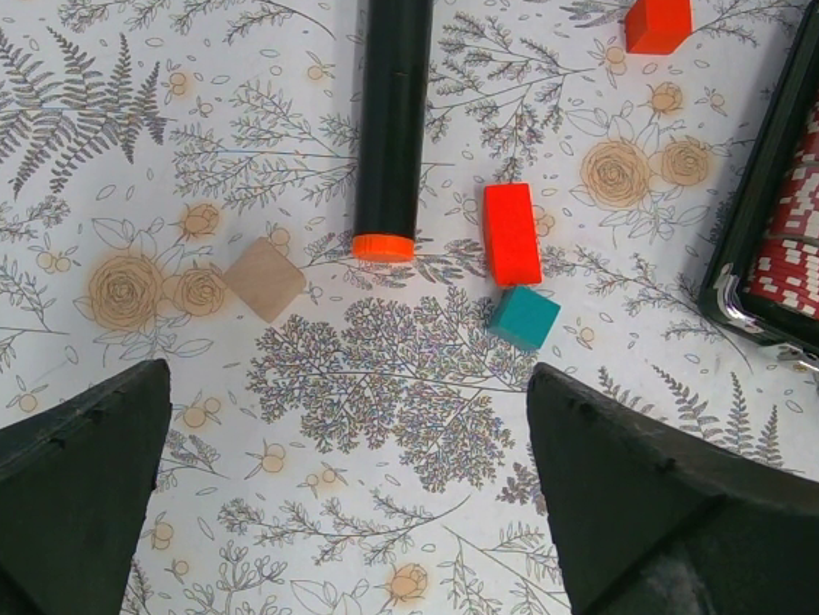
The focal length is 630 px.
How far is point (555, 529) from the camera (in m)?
0.127
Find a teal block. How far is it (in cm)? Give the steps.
Location: (523, 319)
Edge pixels: (509, 343), (537, 292)
Span in the image = √((537 - 509)² + (343 - 292)²) = 58 px
True span ≈ 2.9 cm
Depth = focal length · true span / span in the image = 630 · 2.9 / 58 = 31.5 cm
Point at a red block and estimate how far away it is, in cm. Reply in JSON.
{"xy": [510, 231], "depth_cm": 32.9}
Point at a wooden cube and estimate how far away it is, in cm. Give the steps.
Location: (263, 278)
Edge pixels: (241, 255), (289, 304)
Span in the image = √((289 - 241)² + (304 - 255)²) = 69 px
True span ≈ 3.7 cm
Depth = focal length · true span / span in the image = 630 · 3.7 / 69 = 33.8 cm
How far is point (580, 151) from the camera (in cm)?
35.3
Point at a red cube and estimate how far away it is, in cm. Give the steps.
Location: (659, 21)
Edge pixels: (625, 23), (691, 23)
Span in the image = 691 - 625 = 66 px
True span ≈ 3.5 cm
Depth = focal length · true span / span in the image = 630 · 3.5 / 66 = 33.4 cm
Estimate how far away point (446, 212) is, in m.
0.347
